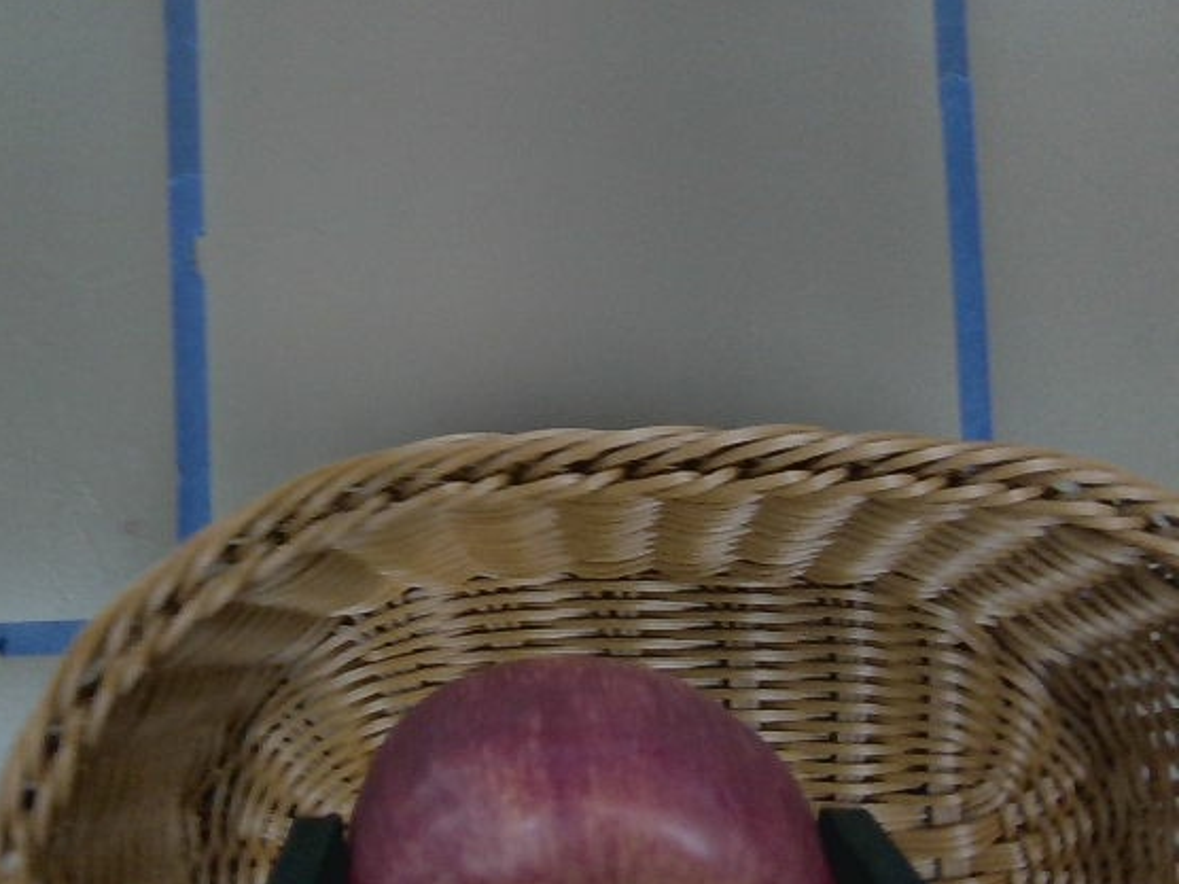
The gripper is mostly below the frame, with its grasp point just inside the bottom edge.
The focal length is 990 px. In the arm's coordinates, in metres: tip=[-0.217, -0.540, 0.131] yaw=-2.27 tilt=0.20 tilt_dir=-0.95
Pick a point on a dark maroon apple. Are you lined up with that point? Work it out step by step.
Dark maroon apple: pixel (577, 836)
Spot straight below the gripper: (578, 855)
Gap right in the picture ≈ -0.003 m
Gap up in the picture ≈ 0.010 m
Picture right, in the arm's axes = (cos(yaw), sin(yaw)) = (cos(-2.27), sin(-2.27)) = (-0.644, -0.765)
Picture up, in the arm's axes = (-sin(yaw), cos(yaw)) = (0.765, -0.644)
Move = gap right × picture right + gap up × picture up = -0.003 × (-0.644, -0.765) + 0.010 × (0.765, -0.644) = (0.010, -0.004) m
Target = tip + move = (-0.217, -0.540) + (0.010, -0.004) = (-0.207, -0.544) m
Length of the move = √(0.010² + (-0.004)²) = 0.011 m
Lined up (within 0.02 m)? 0.011 < 0.02, so yes
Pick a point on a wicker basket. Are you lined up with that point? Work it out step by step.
Wicker basket: pixel (940, 620)
Spot straight below the gripper: (578, 855)
Gap right in the picture ≈ 0.117 m
Gap up in the picture ≈ 0.032 m
Picture right, in the arm's axes = (cos(yaw), sin(yaw)) = (cos(-2.27), sin(-2.27)) = (-0.644, -0.765)
Picture up, in the arm's axes = (-sin(yaw), cos(yaw)) = (0.765, -0.644)
Move = gap right × picture right + gap up × picture up = 0.117 × (-0.644, -0.765) + 0.032 × (0.765, -0.644) = (-0.051, -0.110) m
Target = tip + move = (-0.217, -0.540) + (-0.051, -0.110) = (-0.268, -0.650) m
Length of the move = √((-0.051)² + (-0.110)²) = 0.121 m
Lined up (within 0.02 m)? 0.121 ≥ 0.02, so no
